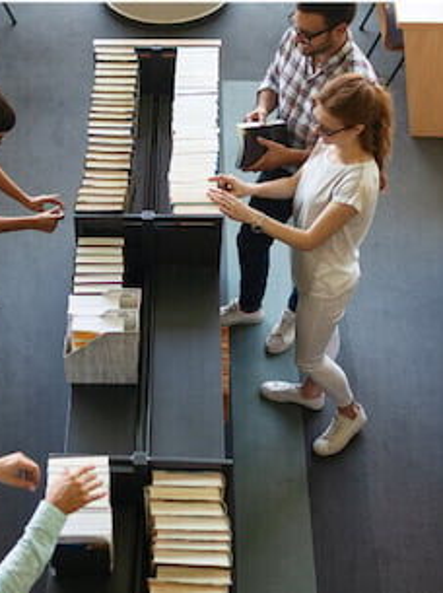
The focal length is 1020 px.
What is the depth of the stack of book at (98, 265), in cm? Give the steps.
Opposite edges: (97, 237), (97, 294)
Physical size ≈ 22.9 cm
Size in the image = 294 - 237 = 57 px
Distance from the camera = focal length * physical size / size in the image = 1020 * 22.9 / 57 = 409.8 cm
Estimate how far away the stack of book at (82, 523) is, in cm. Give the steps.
Opposite edges: (76, 455), (82, 572)
Physical size ≈ 37.6 cm
Size in the image = sqrt((82 - 76)^2 + (572 - 455)^2) = 117 px
Distance from the camera = focal length * physical size / size in the image = 1020 * 37.6 / 117 = 327.8 cm
